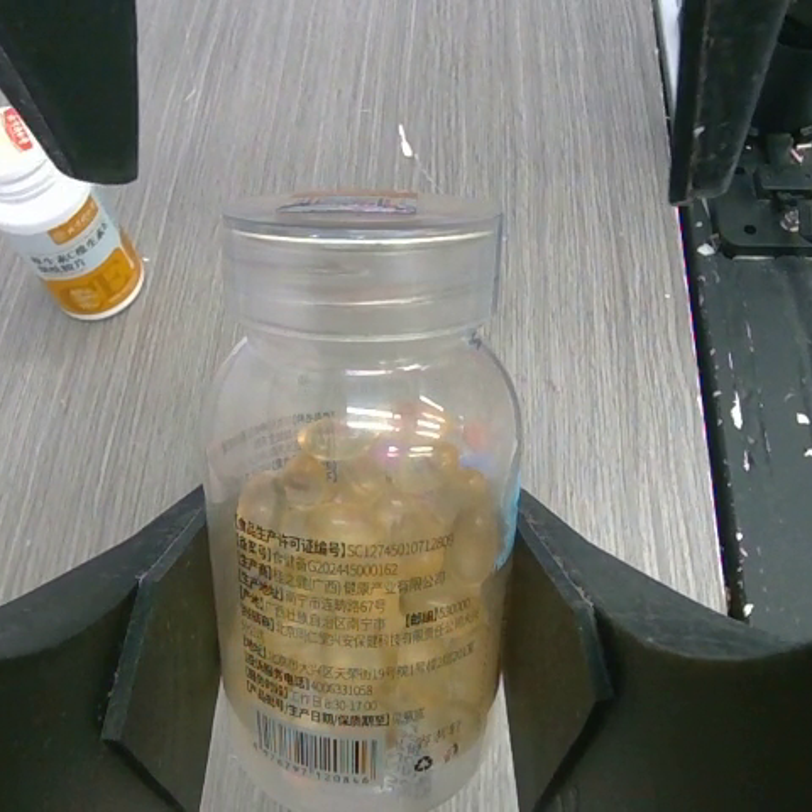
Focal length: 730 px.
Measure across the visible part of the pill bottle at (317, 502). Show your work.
True size ≈ 4.5 cm
Edges: (207, 502), (515, 502)
Size in the image = 515 − 207 = 308 px
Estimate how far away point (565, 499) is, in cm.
32.6
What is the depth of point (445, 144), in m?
0.429
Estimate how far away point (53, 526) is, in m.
0.340
